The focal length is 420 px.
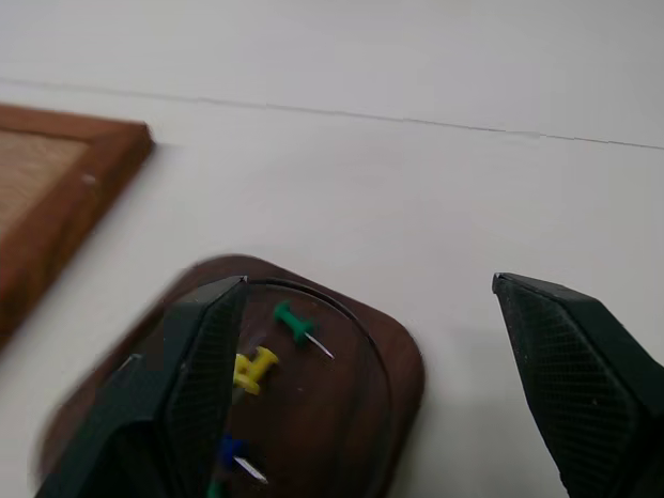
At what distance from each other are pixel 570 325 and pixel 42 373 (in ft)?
0.470

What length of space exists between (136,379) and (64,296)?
0.349 feet

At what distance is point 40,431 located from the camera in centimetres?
11.5

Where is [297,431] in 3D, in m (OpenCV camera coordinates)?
(-0.009, 0.049, 0.112)

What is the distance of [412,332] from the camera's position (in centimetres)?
14.1

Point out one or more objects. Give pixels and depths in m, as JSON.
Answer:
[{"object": "tray", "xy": [344, 416], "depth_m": 0.115}]

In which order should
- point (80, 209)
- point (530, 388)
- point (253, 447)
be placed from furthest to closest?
point (80, 209) > point (253, 447) > point (530, 388)

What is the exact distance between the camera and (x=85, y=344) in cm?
13.5

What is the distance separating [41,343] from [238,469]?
0.079 metres

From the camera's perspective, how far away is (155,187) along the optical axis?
18.2 centimetres

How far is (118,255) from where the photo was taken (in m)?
0.158

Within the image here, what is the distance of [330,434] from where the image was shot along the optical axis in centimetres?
11.2

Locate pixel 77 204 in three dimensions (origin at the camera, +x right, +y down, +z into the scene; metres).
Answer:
(-0.098, -0.017, 0.161)

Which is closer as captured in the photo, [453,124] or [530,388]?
[530,388]

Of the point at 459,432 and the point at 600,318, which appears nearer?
the point at 600,318

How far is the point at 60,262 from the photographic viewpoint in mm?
151

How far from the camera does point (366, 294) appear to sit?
152 mm

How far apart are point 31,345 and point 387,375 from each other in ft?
0.371
